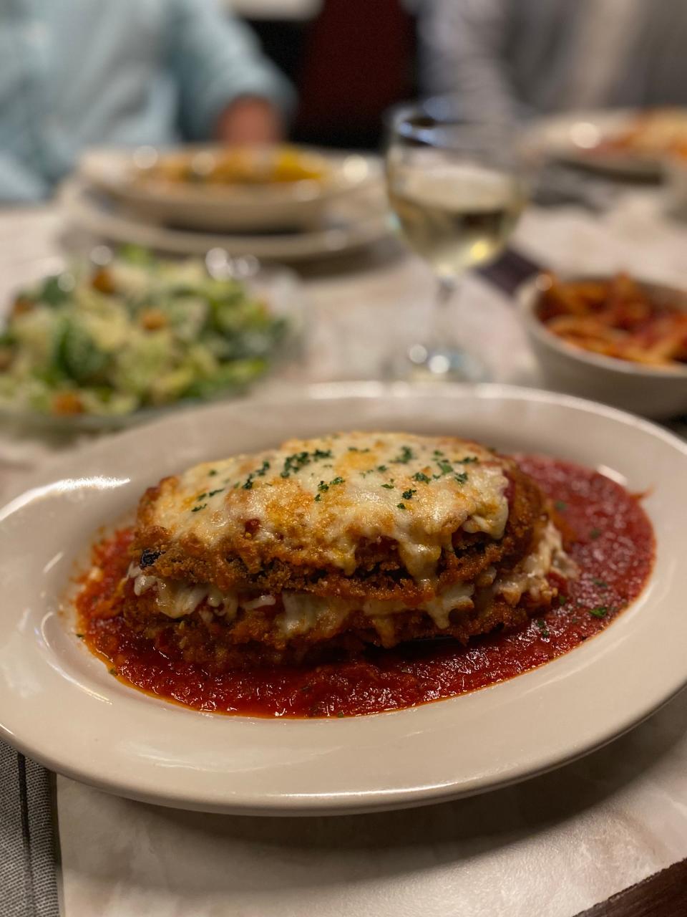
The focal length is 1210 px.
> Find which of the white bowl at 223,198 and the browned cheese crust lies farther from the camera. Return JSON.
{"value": "white bowl"}
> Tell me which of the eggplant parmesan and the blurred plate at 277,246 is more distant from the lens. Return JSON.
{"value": "blurred plate"}
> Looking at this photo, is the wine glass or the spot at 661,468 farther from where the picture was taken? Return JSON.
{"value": "wine glass"}
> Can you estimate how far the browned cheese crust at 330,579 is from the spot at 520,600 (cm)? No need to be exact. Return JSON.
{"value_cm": 9}
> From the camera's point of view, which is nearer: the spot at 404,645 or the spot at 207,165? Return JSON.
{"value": "spot at 404,645"}
